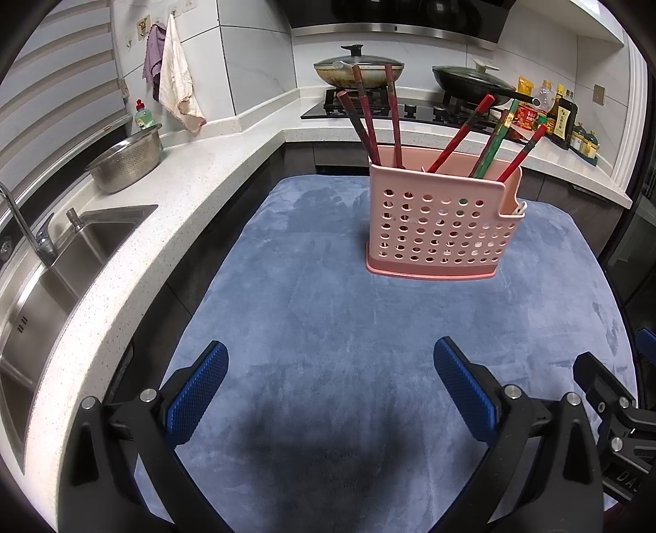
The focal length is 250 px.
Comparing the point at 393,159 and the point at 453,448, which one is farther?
the point at 393,159

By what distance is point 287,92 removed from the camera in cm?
87.9

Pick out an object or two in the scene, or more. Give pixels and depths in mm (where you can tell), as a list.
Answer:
- steel sink (48, 279)
- blue mat (328, 327): 270 mm
- pink perforated utensil holder (438, 230): 247 mm
- white counter (185, 213): 345 mm

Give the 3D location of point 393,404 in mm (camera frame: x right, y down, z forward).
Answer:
(61, 131, 206)

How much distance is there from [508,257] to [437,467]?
0.31 m

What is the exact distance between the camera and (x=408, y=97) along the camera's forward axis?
35.61 inches

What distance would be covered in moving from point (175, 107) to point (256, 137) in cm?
29.0

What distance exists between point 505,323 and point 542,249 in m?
0.19

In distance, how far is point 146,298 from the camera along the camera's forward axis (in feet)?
0.87

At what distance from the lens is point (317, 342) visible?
0.852ft

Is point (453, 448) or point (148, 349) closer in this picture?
point (453, 448)

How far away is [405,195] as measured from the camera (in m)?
0.23

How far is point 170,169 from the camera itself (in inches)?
20.02

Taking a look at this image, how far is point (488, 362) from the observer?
8.61 inches

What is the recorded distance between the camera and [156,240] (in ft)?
1.00

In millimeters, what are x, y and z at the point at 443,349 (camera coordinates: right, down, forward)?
(51, 37, 99)

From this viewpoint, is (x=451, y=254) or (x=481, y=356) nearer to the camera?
(x=481, y=356)

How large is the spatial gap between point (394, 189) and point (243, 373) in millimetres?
240
